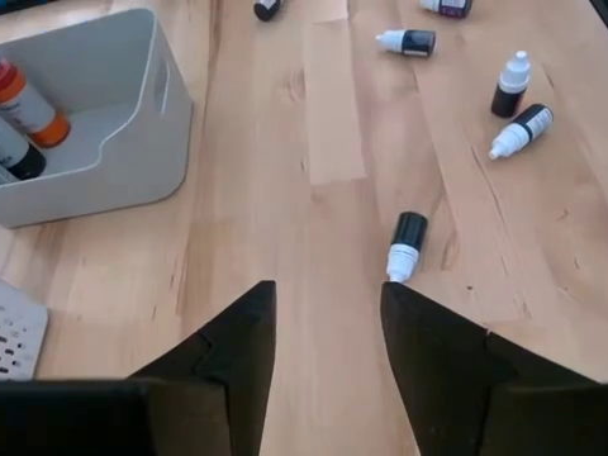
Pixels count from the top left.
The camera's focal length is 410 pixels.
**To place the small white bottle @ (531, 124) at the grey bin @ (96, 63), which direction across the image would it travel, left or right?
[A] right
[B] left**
B

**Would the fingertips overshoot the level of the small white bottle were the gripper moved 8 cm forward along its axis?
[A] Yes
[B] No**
B

